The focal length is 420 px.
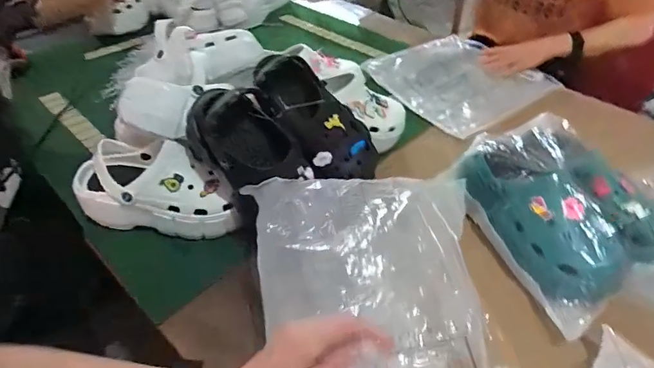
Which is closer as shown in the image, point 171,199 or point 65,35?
point 171,199

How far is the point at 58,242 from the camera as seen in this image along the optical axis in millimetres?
712

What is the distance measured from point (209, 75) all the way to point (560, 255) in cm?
55.8

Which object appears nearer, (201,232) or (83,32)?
(201,232)

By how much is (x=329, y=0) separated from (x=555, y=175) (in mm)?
905

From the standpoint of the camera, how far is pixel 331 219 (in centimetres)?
49.3

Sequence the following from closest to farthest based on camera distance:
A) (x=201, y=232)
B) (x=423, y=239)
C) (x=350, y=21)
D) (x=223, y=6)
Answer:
(x=423, y=239)
(x=201, y=232)
(x=223, y=6)
(x=350, y=21)

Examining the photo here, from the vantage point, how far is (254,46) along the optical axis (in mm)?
671

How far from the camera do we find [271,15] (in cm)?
109.6

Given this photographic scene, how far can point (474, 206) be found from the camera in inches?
22.69

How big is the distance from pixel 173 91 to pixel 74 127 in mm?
319

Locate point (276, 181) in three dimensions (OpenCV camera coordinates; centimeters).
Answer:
(-6.2, -0.4, 51.8)

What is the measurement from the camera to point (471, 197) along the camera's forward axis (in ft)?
1.902

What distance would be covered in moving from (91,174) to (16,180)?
0.212m

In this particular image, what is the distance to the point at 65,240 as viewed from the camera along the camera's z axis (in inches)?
28.21

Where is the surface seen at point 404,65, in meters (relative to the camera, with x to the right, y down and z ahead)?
(0.180, -0.275, 0.971)

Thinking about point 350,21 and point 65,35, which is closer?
point 65,35

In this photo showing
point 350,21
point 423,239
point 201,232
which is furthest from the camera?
point 350,21

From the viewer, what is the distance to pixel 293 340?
35.2 centimetres

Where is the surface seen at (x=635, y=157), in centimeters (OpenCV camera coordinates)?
(64.3, -5.4, 87.5)

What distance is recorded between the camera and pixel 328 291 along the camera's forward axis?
43.8 centimetres

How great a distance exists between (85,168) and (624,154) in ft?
3.299

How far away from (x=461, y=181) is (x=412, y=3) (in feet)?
7.078
